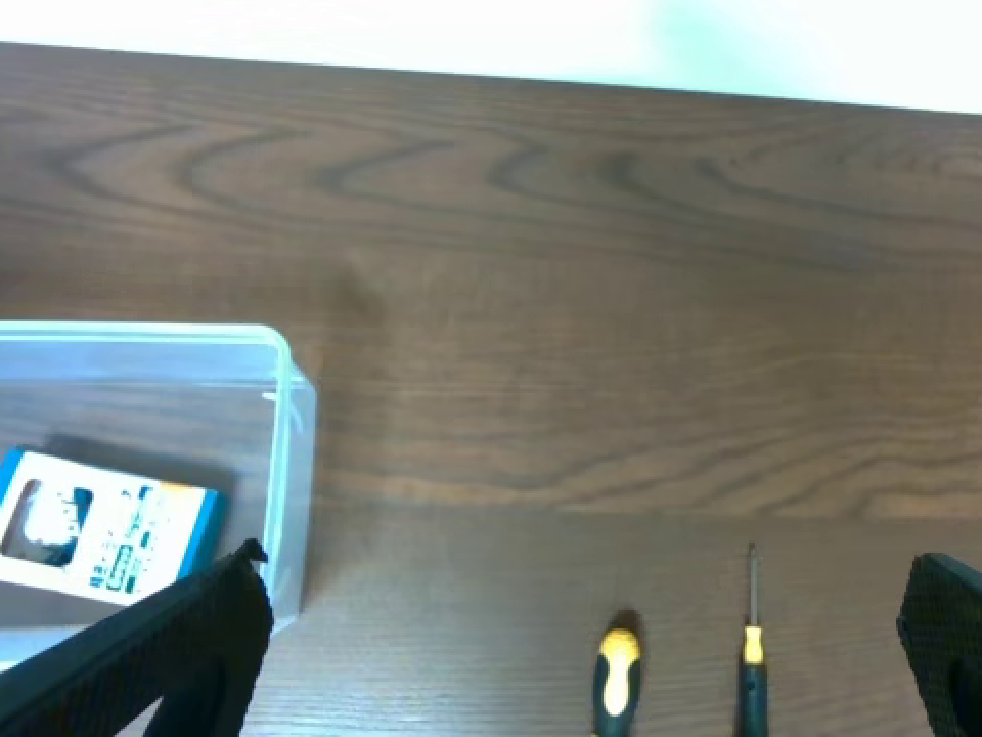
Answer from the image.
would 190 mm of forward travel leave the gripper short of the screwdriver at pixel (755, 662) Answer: Yep.
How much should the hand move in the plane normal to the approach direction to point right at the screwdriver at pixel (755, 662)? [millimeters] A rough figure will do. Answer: 115 to the right / 288 down
